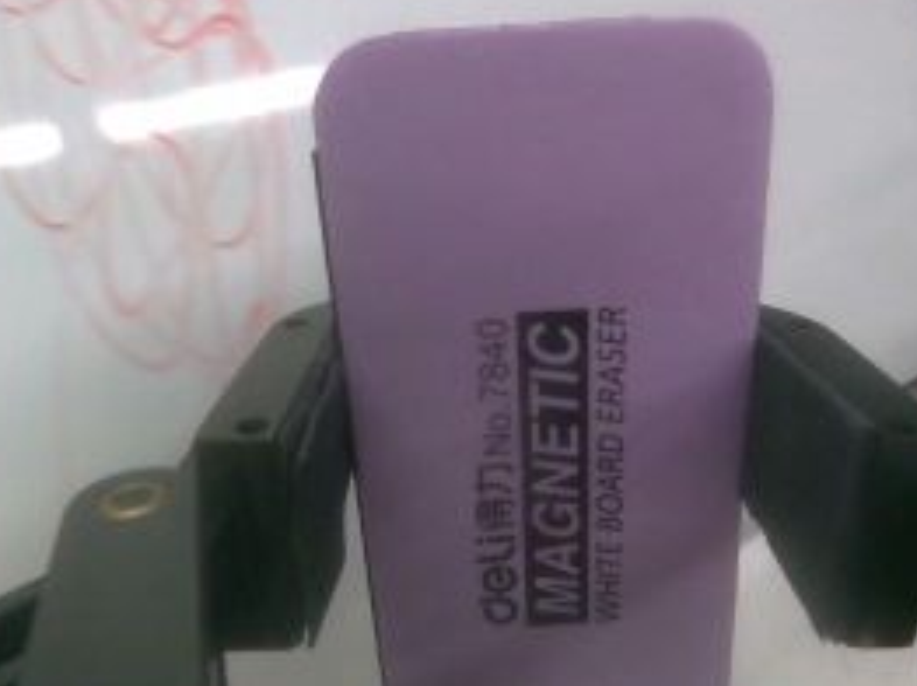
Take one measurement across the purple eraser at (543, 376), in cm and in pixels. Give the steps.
Physical span ≈ 4.6 cm
Edges: (348, 376), (747, 376)
Span in the image = 747 - 348 = 399 px
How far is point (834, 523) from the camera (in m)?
0.072
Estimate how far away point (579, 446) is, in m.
0.087
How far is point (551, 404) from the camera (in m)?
0.086
